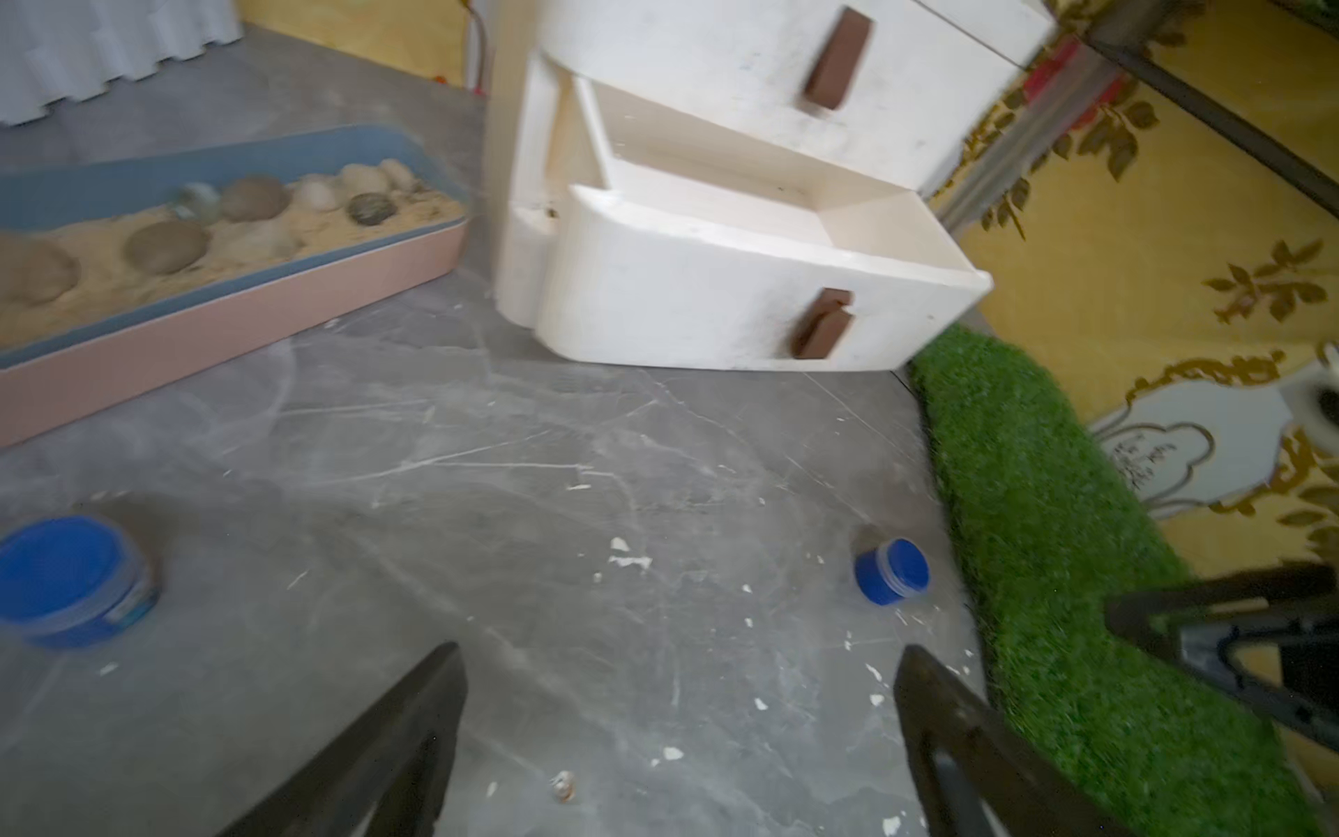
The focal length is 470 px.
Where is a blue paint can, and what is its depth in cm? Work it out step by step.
Location: (890, 568)
Endpoints: (858, 584), (926, 560)
Apparent size = √((926 - 858)² + (584 - 560)²) = 72 px
True size ≈ 4.5 cm
Depth = focal length × true size / apparent size = 470 × 4.5 / 72 = 29.4 cm
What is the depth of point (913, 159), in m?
0.297
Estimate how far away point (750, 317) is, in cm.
23.0
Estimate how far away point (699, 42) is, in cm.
21.0
